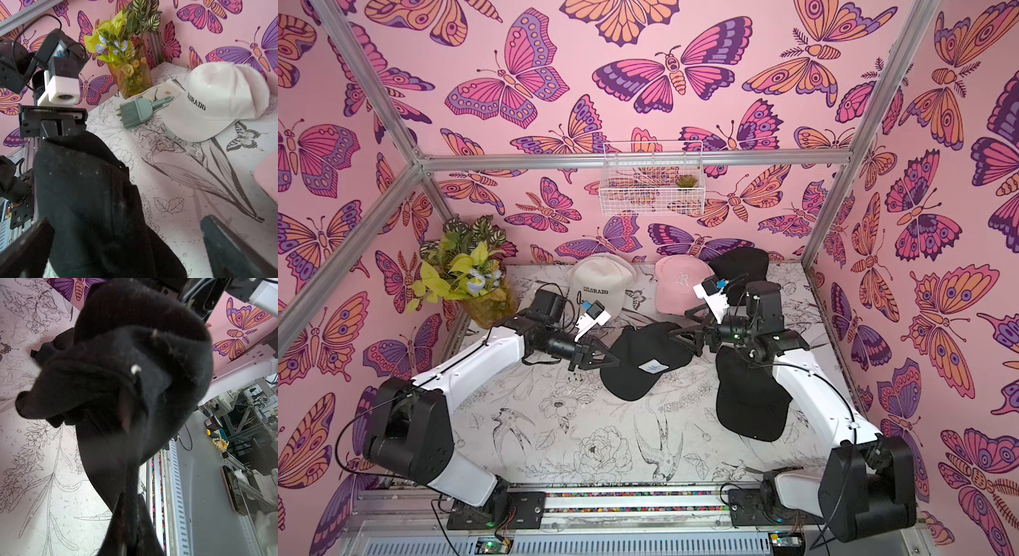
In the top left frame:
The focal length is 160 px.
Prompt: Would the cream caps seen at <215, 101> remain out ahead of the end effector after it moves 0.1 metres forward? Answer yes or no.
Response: Yes.

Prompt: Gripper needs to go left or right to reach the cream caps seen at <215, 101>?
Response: Right, I think.

